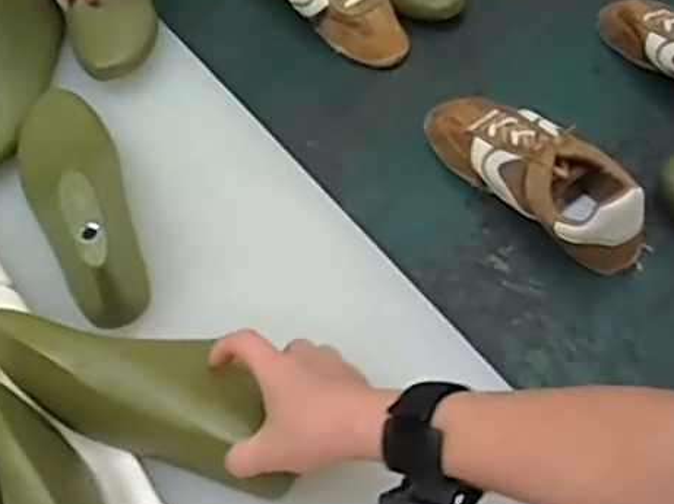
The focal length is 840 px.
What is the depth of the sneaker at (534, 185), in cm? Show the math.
Edges: (437, 104), (643, 252)
Physical size parallel to the image plane ~ 21.5 cm
Apparent size = sqrt((643 - 437)**2 + (252 - 104)**2) = 254 px
Distance = focal length * physical size / apparent size = 840 * 21.5 / 254 = 71.1 cm
